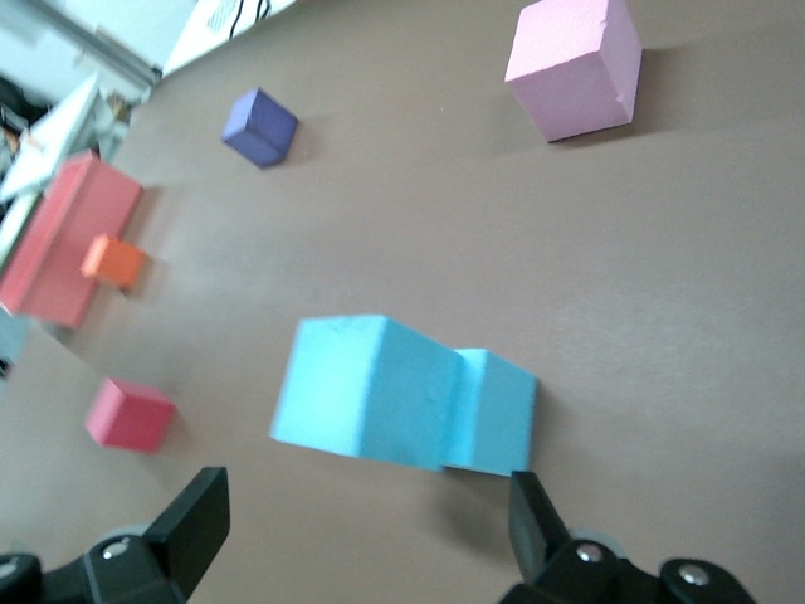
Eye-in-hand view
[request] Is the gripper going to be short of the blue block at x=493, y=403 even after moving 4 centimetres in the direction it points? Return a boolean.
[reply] True
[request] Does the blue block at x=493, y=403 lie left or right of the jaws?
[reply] Right.
